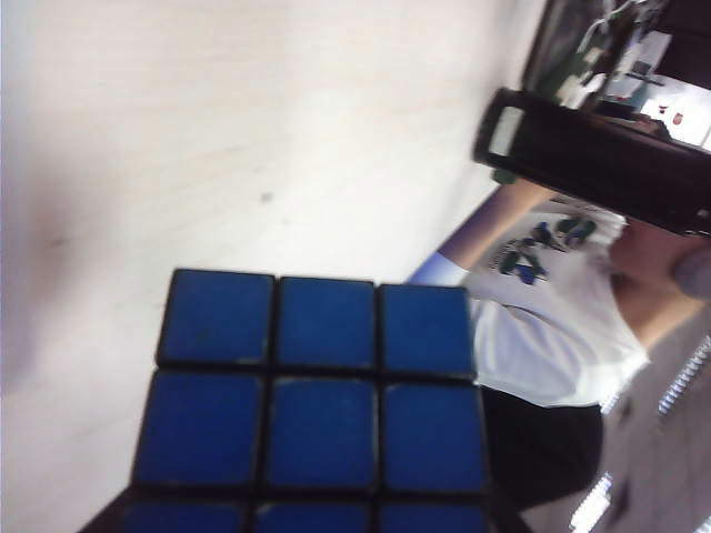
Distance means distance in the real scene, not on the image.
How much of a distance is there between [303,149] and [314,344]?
0.429ft

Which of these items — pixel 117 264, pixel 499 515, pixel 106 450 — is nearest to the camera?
pixel 499 515

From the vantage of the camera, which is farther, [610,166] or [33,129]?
[610,166]

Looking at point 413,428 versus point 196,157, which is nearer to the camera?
point 413,428

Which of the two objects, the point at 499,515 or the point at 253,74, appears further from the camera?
the point at 253,74

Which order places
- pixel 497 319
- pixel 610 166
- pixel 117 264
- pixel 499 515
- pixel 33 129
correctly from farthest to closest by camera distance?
1. pixel 497 319
2. pixel 610 166
3. pixel 117 264
4. pixel 33 129
5. pixel 499 515

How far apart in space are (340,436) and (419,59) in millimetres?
236

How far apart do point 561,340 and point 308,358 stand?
0.64 m

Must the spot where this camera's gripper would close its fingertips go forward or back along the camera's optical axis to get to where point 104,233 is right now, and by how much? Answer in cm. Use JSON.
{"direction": "forward", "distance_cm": 3.6}

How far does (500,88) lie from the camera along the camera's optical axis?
1.563 feet

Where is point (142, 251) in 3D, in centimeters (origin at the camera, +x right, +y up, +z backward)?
(-6.4, 0.5, -14.6)

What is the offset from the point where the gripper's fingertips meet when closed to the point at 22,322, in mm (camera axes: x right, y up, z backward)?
(-72, 25, -25)

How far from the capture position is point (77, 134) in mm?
112

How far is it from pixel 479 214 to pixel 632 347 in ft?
0.90

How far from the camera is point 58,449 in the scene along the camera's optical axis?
15.0 cm

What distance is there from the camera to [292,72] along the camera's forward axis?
17.4 centimetres

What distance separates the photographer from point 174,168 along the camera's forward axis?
0.14 m

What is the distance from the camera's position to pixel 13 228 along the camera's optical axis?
0.11m

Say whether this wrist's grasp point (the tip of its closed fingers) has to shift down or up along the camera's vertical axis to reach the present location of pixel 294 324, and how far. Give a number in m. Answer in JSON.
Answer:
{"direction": "up", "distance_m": 0.028}

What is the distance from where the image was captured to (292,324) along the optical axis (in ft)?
0.29

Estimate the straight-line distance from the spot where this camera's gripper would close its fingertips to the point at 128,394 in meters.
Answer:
0.10

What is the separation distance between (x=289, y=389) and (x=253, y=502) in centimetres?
1.7

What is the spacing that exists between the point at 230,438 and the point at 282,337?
0.02m

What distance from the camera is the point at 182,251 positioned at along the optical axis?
162 mm

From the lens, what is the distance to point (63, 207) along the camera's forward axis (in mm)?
117

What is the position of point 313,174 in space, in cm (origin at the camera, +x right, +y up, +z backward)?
(-2.2, 4.1, -22.0)

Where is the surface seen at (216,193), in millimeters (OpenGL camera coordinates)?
(-49, 24, -165)
